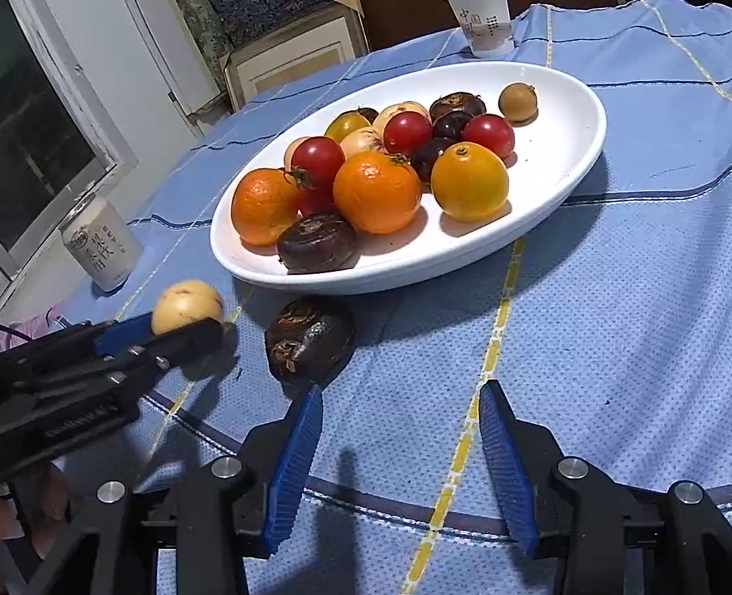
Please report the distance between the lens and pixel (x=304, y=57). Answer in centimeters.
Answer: roughly 126.3 centimeters
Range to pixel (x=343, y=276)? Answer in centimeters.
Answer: roughly 15.6 centimeters
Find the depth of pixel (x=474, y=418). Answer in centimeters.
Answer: roughly 13.7 centimeters
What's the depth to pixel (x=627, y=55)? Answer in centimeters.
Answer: roughly 28.6 centimeters
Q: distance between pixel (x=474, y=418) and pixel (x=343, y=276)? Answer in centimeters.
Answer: roughly 7.2 centimeters
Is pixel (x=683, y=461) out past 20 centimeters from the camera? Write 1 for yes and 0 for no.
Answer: 0
